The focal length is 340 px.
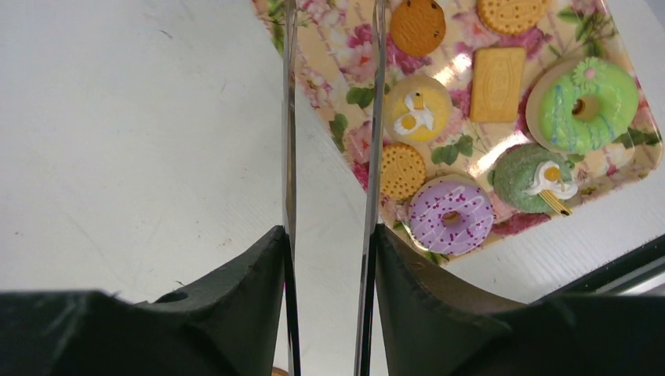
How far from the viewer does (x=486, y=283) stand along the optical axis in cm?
32.7

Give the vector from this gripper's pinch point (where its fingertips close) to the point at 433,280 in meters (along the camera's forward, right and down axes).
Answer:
(-0.063, 0.027, 0.005)

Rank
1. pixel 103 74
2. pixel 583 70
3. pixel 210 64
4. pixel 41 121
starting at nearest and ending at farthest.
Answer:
1. pixel 583 70
2. pixel 210 64
3. pixel 103 74
4. pixel 41 121

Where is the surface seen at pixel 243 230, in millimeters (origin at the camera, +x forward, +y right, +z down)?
(355, -94, 42)

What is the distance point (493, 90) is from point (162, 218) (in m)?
0.345

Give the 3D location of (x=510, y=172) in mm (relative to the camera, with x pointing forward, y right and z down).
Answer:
(268, 141, -14)

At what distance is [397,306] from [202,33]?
29.7cm

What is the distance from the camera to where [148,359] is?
4.2 cm

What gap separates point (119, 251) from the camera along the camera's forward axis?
391mm

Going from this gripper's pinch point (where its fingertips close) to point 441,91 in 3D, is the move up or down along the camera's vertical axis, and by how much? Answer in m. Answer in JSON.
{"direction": "up", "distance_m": 0.093}

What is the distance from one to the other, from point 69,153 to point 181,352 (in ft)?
1.342

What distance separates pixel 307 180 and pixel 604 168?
252 mm

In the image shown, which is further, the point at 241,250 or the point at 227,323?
the point at 241,250

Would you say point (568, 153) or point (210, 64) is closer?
point (568, 153)

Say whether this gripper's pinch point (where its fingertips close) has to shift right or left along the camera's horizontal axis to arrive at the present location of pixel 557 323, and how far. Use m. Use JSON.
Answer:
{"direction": "right", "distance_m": 0.024}

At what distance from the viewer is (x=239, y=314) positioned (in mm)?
70

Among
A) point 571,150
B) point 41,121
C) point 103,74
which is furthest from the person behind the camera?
point 41,121

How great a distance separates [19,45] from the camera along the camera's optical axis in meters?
0.330

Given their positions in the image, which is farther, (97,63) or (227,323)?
(97,63)

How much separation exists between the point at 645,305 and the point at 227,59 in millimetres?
322

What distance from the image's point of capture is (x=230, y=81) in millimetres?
306

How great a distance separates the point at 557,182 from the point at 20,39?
49.9 cm

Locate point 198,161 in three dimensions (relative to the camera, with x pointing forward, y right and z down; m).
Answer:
(0.338, -0.135, -0.029)

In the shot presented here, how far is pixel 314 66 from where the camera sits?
0.287 metres

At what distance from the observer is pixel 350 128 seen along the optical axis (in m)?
0.299

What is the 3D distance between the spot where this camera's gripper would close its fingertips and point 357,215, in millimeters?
180

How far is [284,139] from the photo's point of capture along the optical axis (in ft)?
1.026
